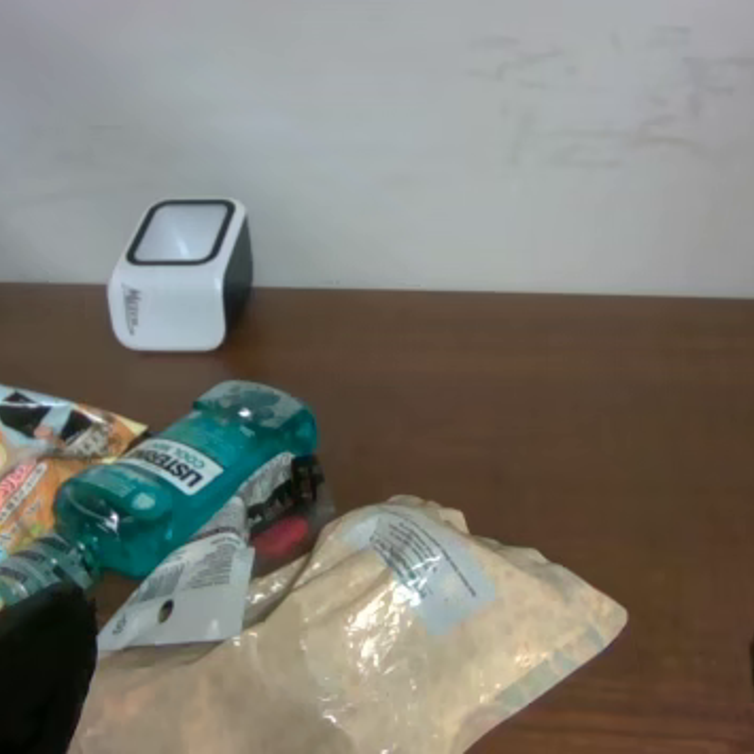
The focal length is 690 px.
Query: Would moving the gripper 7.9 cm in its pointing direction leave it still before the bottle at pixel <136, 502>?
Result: Yes
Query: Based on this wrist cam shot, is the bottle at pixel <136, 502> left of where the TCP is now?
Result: Yes
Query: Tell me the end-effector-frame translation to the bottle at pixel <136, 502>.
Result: 13.5 cm to the left, then 12.0 cm down, then 19.6 cm forward
